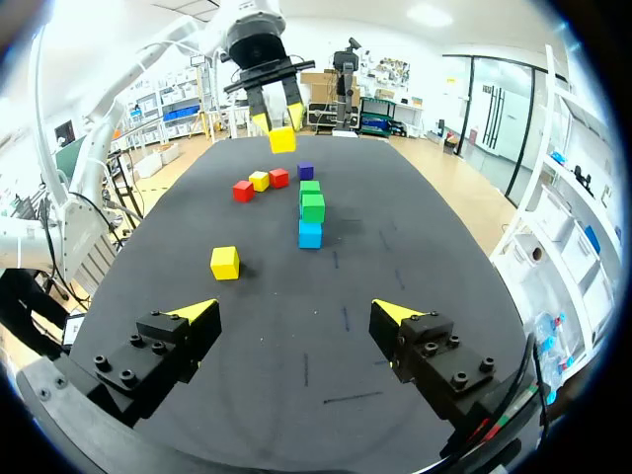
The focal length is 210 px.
- How far away does pixel (197, 124) sit from the point where this was shot, in centimeters? Number only.
= 376.8
- Out of pixel (255, 86) and pixel (419, 108), which is closer in?
= pixel (255, 86)
- does the camera sit more than 30 cm from pixel (254, 343)
= No.
- how far away is pixel (312, 137) from the camera in this shot
In centimeters, please. Number only.
= 72.8
- Estimate how far from the lens pixel (192, 131) is. In centimeters, please. Number only.
= 382.7
